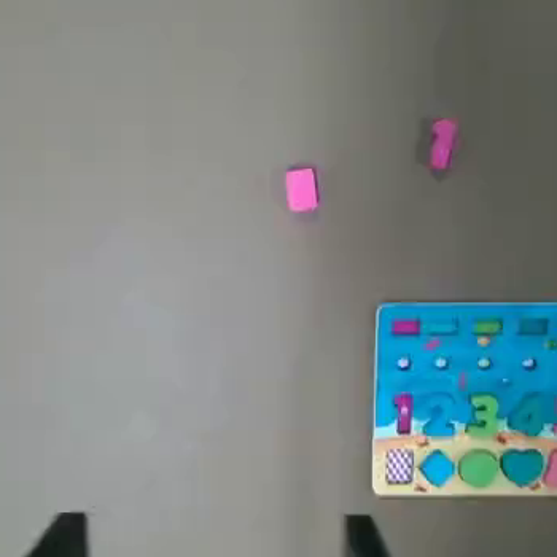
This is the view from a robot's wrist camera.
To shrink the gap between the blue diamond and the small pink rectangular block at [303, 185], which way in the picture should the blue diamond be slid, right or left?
left
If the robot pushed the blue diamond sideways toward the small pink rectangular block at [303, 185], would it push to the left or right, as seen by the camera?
left
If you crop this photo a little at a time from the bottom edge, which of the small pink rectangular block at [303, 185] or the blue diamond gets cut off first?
the blue diamond
